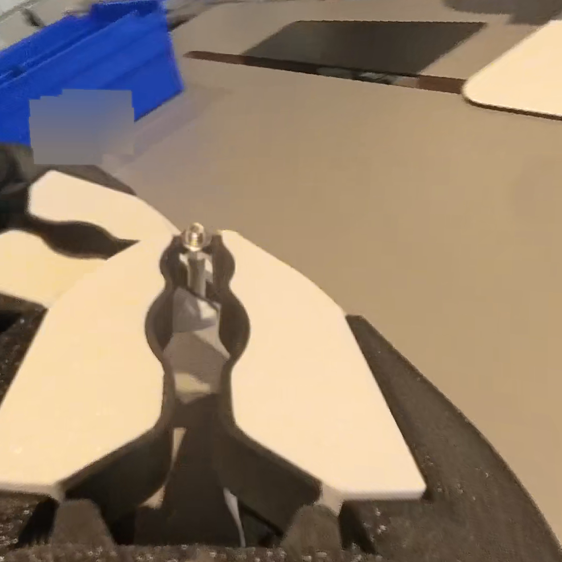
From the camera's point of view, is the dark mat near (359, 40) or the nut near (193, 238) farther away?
dark mat
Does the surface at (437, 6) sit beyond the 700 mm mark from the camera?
no
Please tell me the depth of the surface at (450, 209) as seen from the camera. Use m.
0.28
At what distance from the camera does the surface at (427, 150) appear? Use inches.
13
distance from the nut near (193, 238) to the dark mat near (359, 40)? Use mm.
442
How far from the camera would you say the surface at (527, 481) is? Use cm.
18
